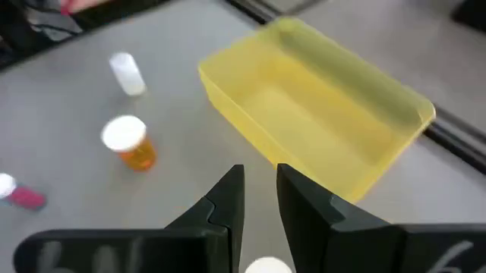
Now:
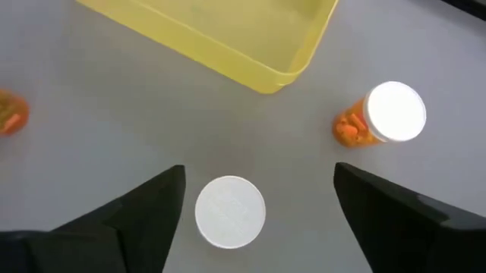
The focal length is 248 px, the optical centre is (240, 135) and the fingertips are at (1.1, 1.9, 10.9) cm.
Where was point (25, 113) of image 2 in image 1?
[153, 161]
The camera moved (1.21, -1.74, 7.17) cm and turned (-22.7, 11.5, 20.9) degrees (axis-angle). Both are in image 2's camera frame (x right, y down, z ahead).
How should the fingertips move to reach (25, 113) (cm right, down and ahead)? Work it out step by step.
Match in image 1: (153, 161)
Lens distortion: small
With the camera's turn undone = (153, 161) rotated by (22.7, -11.5, -20.9) degrees = (90, 104)
Shift in x = 90 − 25 = 65 px
Pixels from centre = 90 − 240 = -150 px
Depth = (focal length × move right − pixels from centre × move ahead) / shift = (248 × 1.21 − (-150) × 7.17) / 65 = (300.08 − (-1075.5)) / 65 = 1375.58 / 65 = 21.2 cm
Right of the camera ≈ -18.7 cm
Down from the camera ≈ -1.9 cm
From the fingertips = (right, down, depth) − fingertips = (-18.7, -1.9, 21.2) − (1.1, 1.9, 10.9) = (-19.8, -3.8, 10.3) cm
If I closed now, would that point be between the fingertips? no
